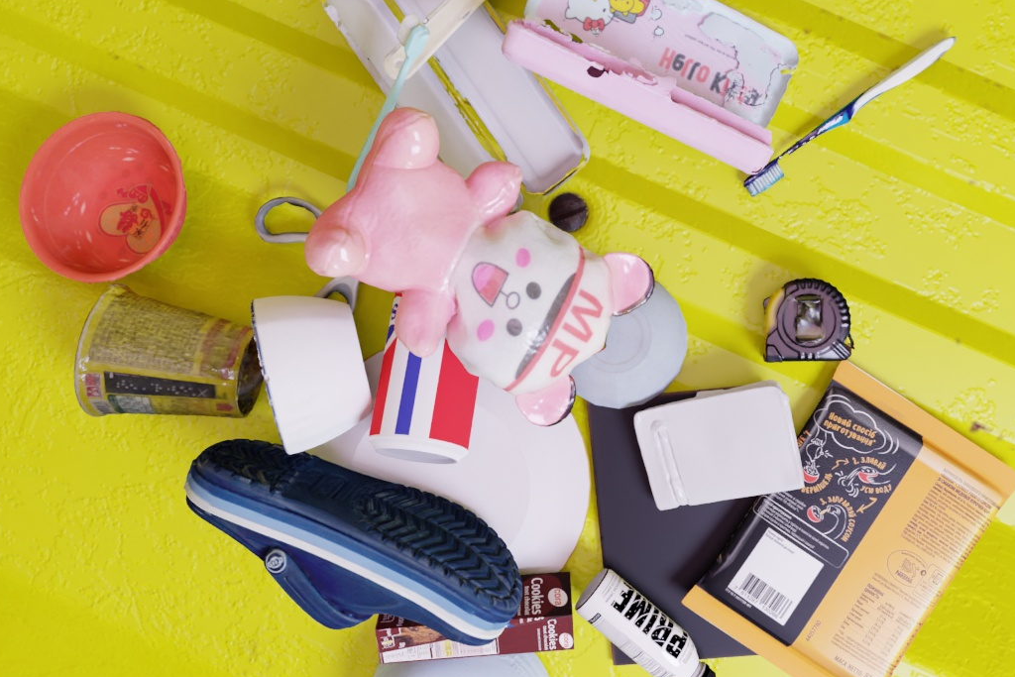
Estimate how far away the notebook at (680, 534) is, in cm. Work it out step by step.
Edge pixels: (675, 393), (703, 659)
Real span across the view ~ 20.7 cm
Span in the image = sqrt((703 - 675)**2 + (659 - 393)**2) = 267 px
Focal length ~ 910 px
Distance from the camera = focal length * real span / span in the image = 910 * 20.7 / 267 = 70.6 cm
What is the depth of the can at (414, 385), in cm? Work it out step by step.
Edge pixels: (399, 298), (374, 448)
Real span across the view ~ 11.0 cm
Span in the image = sqrt((399 - 374)**2 + (448 - 298)**2) = 152 px
Distance from the camera = focal length * real span / span in the image = 910 * 11.0 / 152 = 65.9 cm
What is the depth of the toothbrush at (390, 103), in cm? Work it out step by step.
Edge pixels: (424, 24), (346, 191)
Real span across the view ~ 13.0 cm
Span in the image = sqrt((424 - 346)**2 + (191 - 24)**2) = 184 px
Distance from the camera = focal length * real span / span in the image = 910 * 13.0 / 184 = 64.3 cm
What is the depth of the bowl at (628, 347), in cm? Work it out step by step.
Edge pixels: (583, 399), (678, 304)
Real span across the view ~ 10.0 cm
Span in the image = sqrt((678 - 583)**2 + (399 - 304)**2) = 134 px
Distance from the camera = focal length * real span / span in the image = 910 * 10.0 / 134 = 67.9 cm
